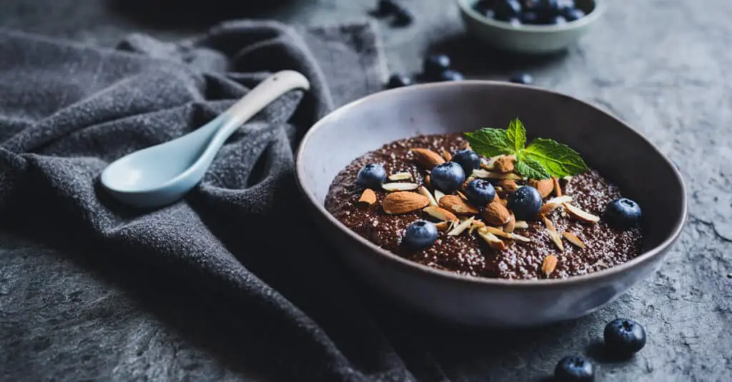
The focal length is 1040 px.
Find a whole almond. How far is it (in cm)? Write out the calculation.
Location: (403, 203)
Endpoints: (382, 205), (429, 200)
Span in pixels = √((429 − 382)² + (205 − 200)²) = 47 px
Real span ≈ 1.9 cm
Distance = focal length × real span ÷ span in pixels = 1040 × 1.9 ÷ 47 = 42.0 cm
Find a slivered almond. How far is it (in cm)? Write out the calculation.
Location: (495, 175)
Endpoints: (473, 173), (522, 178)
Span in pixels = √((522 − 473)² + (178 − 173)²) = 49 px
Real span ≈ 2.1 cm
Distance = focal length × real span ÷ span in pixels = 1040 × 2.1 ÷ 49 = 44.6 cm
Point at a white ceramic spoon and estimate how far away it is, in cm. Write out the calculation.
Location: (189, 151)
Endpoints: (117, 199), (302, 75)
Span in pixels = √((302 − 117)² + (199 − 75)²) = 223 px
Real span ≈ 10.3 cm
Distance = focal length × real span ÷ span in pixels = 1040 × 10.3 ÷ 223 = 48.0 cm
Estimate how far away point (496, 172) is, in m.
0.44
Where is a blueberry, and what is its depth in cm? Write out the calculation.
Location: (624, 336)
Endpoints: (602, 333), (645, 340)
Span in pixels = √((645 − 602)² + (340 − 333)²) = 44 px
Real span ≈ 1.6 cm
Distance = focal length × real span ÷ span in pixels = 1040 × 1.6 ÷ 44 = 37.8 cm
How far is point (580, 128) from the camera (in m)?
0.48
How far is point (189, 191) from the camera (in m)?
0.47
